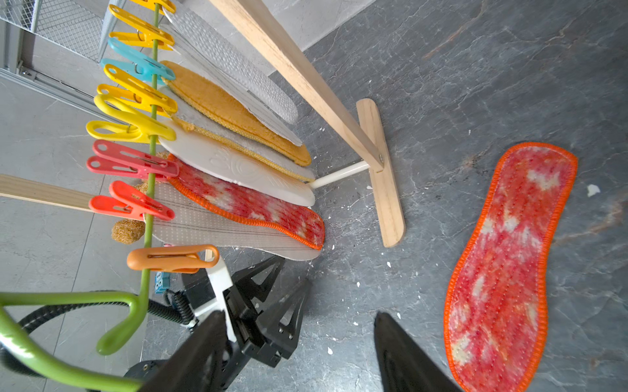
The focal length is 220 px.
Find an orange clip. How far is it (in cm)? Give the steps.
Position in the image: (170, 260)
Opposite edges: (173, 247), (174, 272)
Apparent span = sqrt((174 - 173)**2 + (272 - 247)**2) = 25 px
Actual span ~ 1.7 cm
Distance from the camera = focal length * actual span / apparent span = 220 * 1.7 / 25 = 15.0 cm
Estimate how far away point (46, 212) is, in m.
0.587
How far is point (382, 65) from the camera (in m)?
0.374
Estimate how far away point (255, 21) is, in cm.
13.3
